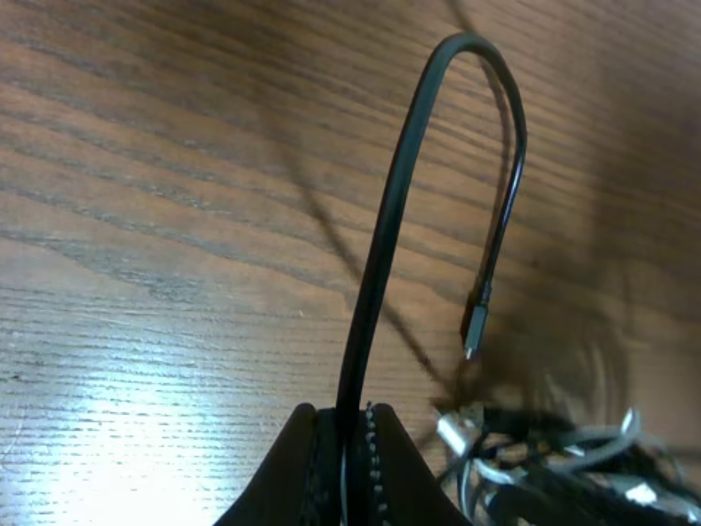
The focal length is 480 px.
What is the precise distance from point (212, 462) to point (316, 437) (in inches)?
5.45

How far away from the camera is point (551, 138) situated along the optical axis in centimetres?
23.0

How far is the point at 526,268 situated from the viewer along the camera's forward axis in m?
0.241

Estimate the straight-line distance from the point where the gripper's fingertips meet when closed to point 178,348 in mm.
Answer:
109

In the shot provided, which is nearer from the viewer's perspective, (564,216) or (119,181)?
(119,181)

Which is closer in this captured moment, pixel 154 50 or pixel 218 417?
pixel 154 50

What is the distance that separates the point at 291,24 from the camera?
0.573 ft

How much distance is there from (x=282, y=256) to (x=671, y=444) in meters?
0.305

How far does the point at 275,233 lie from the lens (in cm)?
18.8

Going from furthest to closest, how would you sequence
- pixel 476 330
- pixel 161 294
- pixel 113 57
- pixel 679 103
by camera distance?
pixel 679 103
pixel 476 330
pixel 161 294
pixel 113 57

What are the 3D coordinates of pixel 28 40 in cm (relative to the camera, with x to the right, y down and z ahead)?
(-10.1, -7.0, 14.6)

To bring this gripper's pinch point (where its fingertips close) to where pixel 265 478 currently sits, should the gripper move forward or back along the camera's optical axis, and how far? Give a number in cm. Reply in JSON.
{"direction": "back", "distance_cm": 3.0}

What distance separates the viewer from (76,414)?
6.84 inches

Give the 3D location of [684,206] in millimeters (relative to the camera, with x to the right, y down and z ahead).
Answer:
(195, -33, 277)

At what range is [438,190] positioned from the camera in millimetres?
213

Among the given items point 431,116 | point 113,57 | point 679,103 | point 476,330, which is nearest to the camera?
point 113,57

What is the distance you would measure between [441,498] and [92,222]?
151 mm

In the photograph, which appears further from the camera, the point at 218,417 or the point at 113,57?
the point at 218,417

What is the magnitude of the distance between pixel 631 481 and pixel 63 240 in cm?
25.1

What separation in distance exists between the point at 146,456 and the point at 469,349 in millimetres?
151

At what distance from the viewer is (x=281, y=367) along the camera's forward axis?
0.201m

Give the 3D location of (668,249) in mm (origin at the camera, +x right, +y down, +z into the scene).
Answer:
(187, -8, 279)

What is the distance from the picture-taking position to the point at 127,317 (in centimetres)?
17.4

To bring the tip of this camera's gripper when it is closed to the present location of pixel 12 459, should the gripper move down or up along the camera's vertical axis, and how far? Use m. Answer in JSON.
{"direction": "down", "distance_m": 0.037}

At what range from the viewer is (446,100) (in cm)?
20.5

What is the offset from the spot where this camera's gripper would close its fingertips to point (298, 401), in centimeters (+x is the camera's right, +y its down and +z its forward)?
(-2.1, 2.7, 11.3)

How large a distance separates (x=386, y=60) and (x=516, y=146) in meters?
0.076
